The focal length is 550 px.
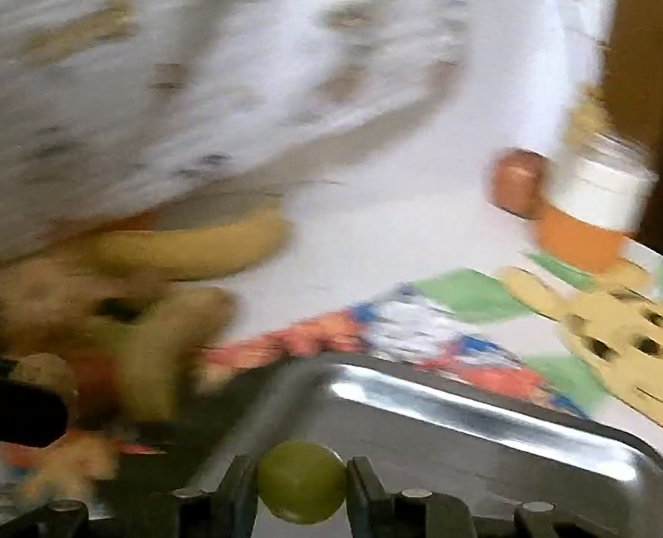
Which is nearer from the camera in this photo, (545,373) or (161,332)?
(161,332)

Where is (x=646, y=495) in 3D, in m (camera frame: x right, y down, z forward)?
(0.150, 0.100, 0.215)

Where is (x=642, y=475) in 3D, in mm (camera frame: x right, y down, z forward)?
(151, 94, 223)

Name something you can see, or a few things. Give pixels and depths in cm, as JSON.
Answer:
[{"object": "tray", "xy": [482, 428], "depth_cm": 25.5}, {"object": "small green fruit", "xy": [301, 481], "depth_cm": 12.9}, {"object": "reddish-brown fruit", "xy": [515, 182], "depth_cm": 48.0}]

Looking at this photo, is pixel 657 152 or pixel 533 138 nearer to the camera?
pixel 657 152

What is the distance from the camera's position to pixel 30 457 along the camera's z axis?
0.694 feet

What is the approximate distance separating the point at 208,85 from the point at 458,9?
0.205 metres

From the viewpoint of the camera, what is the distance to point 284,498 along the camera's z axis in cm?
12.8

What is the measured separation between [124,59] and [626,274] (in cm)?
40.3

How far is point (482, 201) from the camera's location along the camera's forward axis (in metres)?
0.512

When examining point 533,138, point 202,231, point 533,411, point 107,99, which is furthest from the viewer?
point 533,138

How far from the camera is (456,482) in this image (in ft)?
0.760

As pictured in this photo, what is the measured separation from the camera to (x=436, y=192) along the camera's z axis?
507mm

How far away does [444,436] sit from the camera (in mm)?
255

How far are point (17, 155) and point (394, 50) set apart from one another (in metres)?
0.262

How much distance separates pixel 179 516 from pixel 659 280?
1.476 ft

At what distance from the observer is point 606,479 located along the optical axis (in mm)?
230

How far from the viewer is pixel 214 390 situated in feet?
0.883
